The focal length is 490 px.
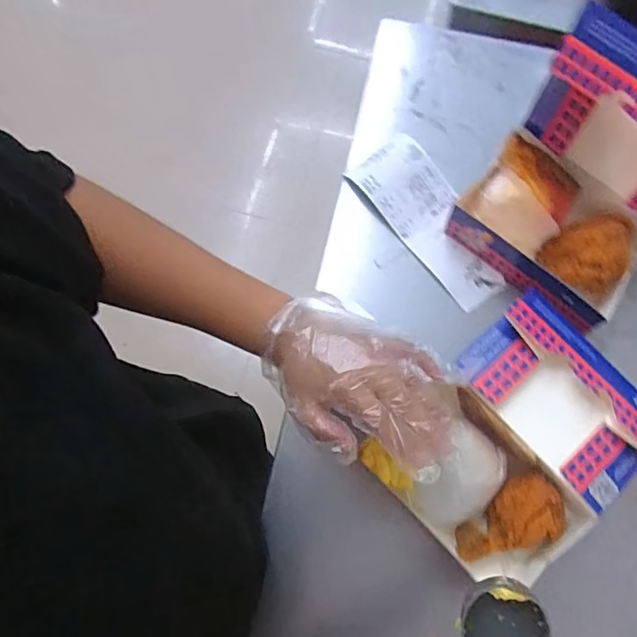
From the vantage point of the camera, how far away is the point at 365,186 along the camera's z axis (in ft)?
1.720

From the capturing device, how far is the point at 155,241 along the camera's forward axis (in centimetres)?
38.8

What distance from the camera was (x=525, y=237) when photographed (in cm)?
46.0

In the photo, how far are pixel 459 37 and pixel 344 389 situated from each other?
457 mm

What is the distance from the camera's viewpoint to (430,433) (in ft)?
1.096

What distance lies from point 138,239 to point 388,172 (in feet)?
0.859

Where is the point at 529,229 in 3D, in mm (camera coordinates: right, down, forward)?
(199, -81, 455)

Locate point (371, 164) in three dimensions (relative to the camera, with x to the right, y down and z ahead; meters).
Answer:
(0.059, -0.154, 0.532)

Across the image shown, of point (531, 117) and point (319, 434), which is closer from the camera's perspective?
point (319, 434)

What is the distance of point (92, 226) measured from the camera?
1.228ft

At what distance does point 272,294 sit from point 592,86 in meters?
0.307

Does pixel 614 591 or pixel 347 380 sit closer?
pixel 347 380

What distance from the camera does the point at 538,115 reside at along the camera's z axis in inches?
18.00

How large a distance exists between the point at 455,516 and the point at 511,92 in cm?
46.0

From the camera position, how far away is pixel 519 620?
0.958 feet

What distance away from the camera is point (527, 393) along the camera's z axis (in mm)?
402

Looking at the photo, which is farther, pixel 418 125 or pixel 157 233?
pixel 418 125

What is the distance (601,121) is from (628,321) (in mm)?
190

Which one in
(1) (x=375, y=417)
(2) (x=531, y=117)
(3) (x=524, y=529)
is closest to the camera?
(1) (x=375, y=417)

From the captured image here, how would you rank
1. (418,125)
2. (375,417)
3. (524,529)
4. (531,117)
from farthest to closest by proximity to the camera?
1. (418,125)
2. (531,117)
3. (524,529)
4. (375,417)

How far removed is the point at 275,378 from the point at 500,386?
18.6cm

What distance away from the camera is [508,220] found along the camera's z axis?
1.517 feet

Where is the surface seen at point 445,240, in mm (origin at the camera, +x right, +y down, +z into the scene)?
(132, -76, 505)
